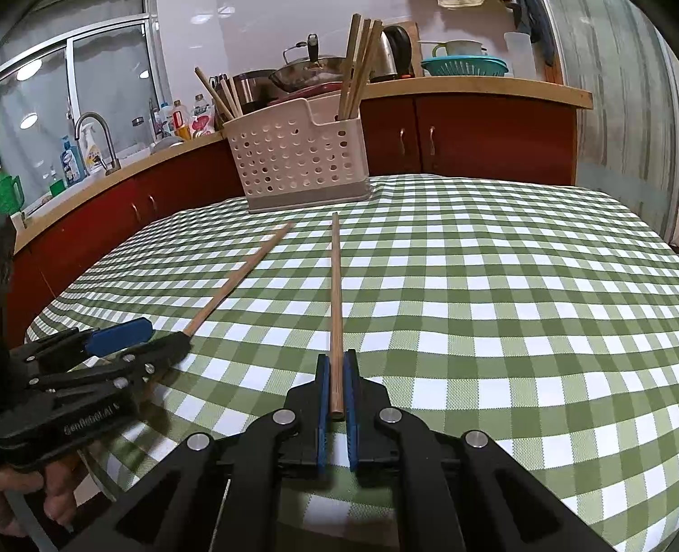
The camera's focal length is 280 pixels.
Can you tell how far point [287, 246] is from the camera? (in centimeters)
26.3 centimetres
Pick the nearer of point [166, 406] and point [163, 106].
point [166, 406]
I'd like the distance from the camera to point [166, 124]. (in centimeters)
102.3 centimetres
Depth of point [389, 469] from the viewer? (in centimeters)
6.1 centimetres
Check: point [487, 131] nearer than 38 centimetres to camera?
no
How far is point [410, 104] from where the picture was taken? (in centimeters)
53.1 centimetres
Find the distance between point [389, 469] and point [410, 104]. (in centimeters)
66.6 centimetres
